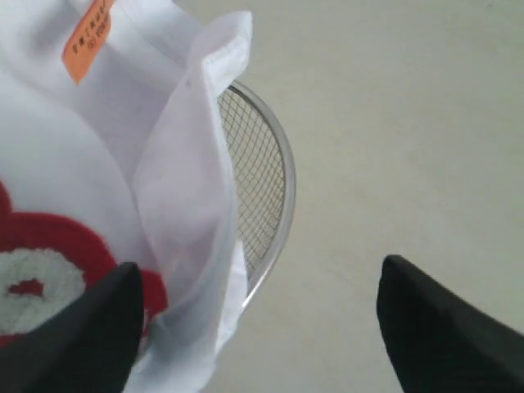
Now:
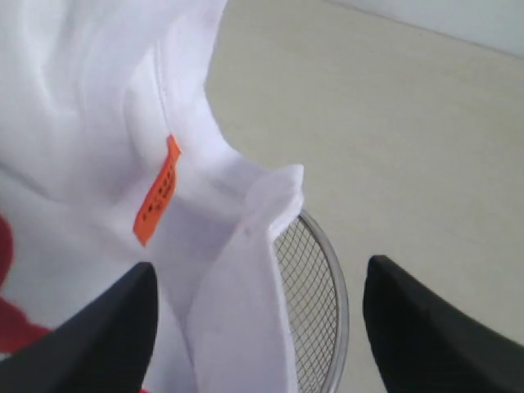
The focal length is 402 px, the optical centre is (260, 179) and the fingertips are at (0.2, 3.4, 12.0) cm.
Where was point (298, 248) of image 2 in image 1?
[246, 132]
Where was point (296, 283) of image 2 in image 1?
[247, 165]
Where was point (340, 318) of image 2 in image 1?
[287, 184]
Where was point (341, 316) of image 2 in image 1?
[288, 182]
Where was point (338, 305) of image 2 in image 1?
[285, 176]
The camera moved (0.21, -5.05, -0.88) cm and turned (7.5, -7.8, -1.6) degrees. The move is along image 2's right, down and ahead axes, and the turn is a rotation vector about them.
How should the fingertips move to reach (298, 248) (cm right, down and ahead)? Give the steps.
Match in image 1: (246, 132)
Lens distortion: small
Corrected for the turn = (246, 132) rotated by (-7.5, 7.8, 1.6) degrees = (301, 185)
Parallax in y = 185 - 248 = -63 px
Pixels from centre = 185 - 179 = 6 px
Depth = (focal length × move down - pixels from centre × move ahead) / parallax = (402 × (-5.05) - 6 × (-0.88)) / (-63) = (-2030.1 - (-5.28)) / (-63) = -2024.82 / (-63) = 32.1 cm
Right of the camera = (x - centre x) × depth / focal length = (298 - 260) × 32.1 / 402 = 3.0 cm
Down from the camera = (y - centre y) × depth / focal length = (248 - 179) × 32.1 / 402 = 5.5 cm
From the fingertips = (right, down, depth) - fingertips = (3.0, 5.5, 32.1) - (0.2, 3.4, 12.0) = (2.8, 2.1, 20.1) cm
Between the fingers? no
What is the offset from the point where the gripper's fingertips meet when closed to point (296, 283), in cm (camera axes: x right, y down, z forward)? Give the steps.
Match in image 1: (247, 165)
Lens distortion: small
Corrected for the turn = (247, 165) rotated by (-7.5, 7.8, 1.6) degrees = (302, 218)
Parallax in y = 218 - 283 = -65 px
Pixels from centre = 218 - 179 = 39 px
Depth = (focal length × move down - pixels from centre × move ahead) / parallax = (402 × (-5.05) - 39 × (-0.88)) / (-65) = (-2030.1 - (-34.32)) / (-65) = -1995.78 / (-65) = 30.7 cm
Right of the camera = (x - centre x) × depth / focal length = (296 - 260) × 30.7 / 402 = 2.7 cm
Down from the camera = (y - centre y) × depth / focal length = (283 - 179) × 30.7 / 402 = 7.9 cm
From the fingertips = (right, down, depth) - fingertips = (2.7, 7.9, 30.7) - (0.2, 3.4, 12.0) = (2.5, 4.5, 18.7) cm
Between the fingers? no
